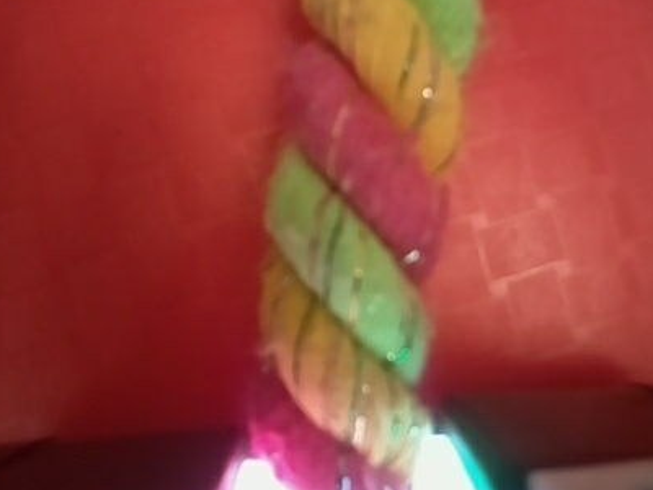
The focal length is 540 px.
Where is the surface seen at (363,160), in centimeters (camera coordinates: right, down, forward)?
(0.3, -0.7, 4.6)

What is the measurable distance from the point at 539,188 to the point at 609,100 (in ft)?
0.046

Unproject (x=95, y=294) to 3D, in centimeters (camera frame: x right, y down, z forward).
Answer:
(-2.7, 0.6, 6.3)

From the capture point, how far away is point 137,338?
63mm

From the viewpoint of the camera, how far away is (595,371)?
2.51 inches

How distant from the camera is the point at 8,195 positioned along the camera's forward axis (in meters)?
0.063

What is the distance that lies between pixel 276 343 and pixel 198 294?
0.019 m

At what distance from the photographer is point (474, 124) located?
6.3cm

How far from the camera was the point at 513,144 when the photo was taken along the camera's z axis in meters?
0.063

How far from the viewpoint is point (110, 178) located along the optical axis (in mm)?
63

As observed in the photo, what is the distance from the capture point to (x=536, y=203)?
6.4 centimetres

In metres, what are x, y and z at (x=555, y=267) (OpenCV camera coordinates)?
(0.028, 0.003, 0.064)

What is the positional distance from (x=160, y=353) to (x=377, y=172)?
35 mm

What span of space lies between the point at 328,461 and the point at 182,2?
0.173 feet

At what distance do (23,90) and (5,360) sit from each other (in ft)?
0.105

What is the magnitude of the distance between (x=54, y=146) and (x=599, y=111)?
0.214ft

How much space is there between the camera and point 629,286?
0.209 ft

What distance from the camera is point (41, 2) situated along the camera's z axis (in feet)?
0.206
